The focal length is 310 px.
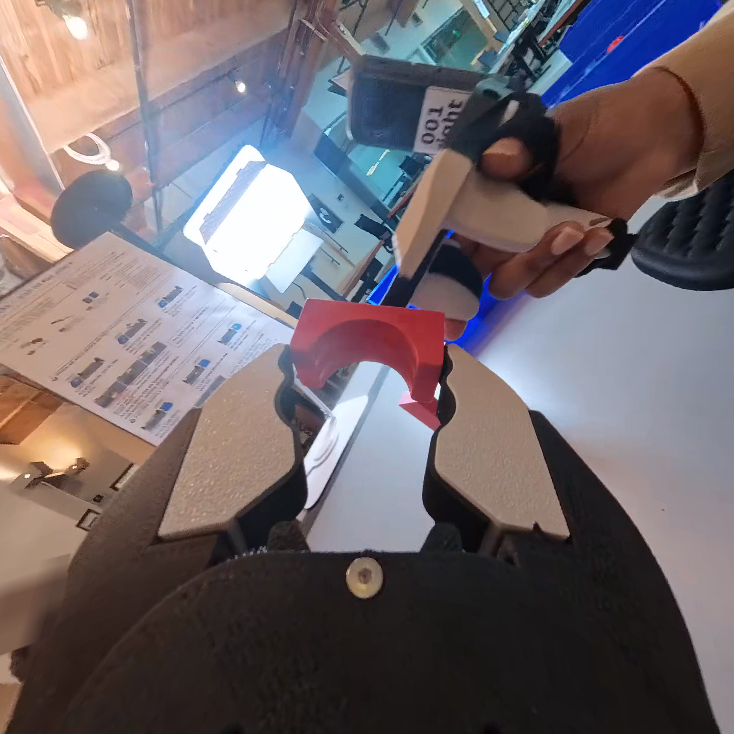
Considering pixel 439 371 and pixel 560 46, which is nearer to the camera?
pixel 439 371

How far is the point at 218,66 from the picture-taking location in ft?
12.217

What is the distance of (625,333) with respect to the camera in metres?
0.246

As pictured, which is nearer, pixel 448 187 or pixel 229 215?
pixel 448 187

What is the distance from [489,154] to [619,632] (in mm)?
154

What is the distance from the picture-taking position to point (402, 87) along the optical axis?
18.7cm

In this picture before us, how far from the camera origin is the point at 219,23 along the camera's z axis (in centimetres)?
338.1

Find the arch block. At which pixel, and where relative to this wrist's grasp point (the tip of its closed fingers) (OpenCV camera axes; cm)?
(367, 345), offset (0.1, -0.1, -0.4)

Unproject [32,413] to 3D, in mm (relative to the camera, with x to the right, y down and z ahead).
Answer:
(-5400, 750, 4974)

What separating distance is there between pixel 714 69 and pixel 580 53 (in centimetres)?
122.1

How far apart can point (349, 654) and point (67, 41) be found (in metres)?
4.161

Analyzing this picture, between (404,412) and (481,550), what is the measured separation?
15.36 inches

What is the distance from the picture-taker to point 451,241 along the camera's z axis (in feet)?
0.662

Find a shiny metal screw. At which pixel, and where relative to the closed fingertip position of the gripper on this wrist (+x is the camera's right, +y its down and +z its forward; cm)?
(364, 577), offset (0.0, 4.5, -9.2)

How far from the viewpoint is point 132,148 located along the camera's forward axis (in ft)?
11.112

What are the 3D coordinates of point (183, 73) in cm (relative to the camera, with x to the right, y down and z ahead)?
(-185.0, -295.4, 310.1)

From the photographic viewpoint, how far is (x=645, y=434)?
0.631 feet

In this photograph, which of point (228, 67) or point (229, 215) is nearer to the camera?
point (229, 215)

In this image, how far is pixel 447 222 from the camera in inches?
4.98
